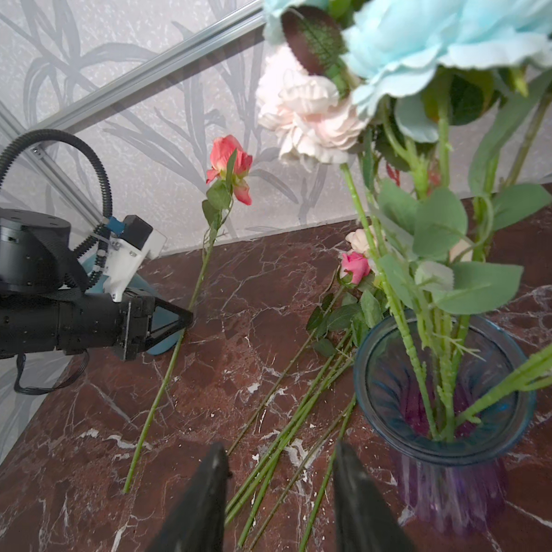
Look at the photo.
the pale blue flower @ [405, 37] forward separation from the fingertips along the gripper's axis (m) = 0.068
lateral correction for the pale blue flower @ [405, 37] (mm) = right: 46
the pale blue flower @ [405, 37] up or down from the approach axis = up
